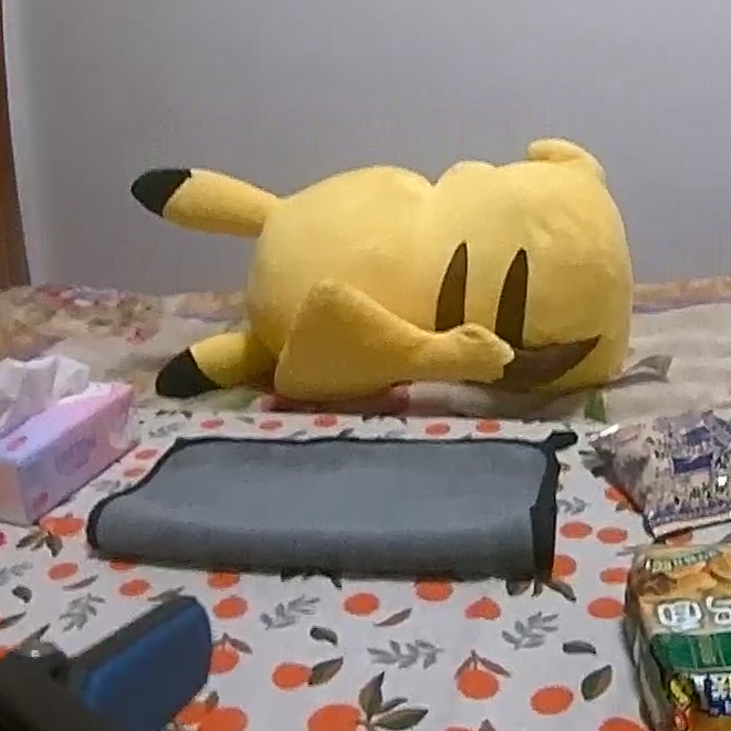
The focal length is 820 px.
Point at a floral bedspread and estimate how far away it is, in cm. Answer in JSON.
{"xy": [355, 699], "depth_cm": 38.0}
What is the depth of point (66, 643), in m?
0.41
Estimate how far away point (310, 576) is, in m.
0.48
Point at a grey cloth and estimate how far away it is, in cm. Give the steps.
Position in the image: (244, 504)
Endpoints: (91, 514), (554, 505)
Size in pixels = sqrt((554 - 91)**2 + (514 - 505)**2) = 463 px
Real size ~ 30.9 cm
Distance = focal length * real size / size in pixels = 820 * 30.9 / 463 = 54.7 cm
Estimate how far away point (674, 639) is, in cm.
35.7
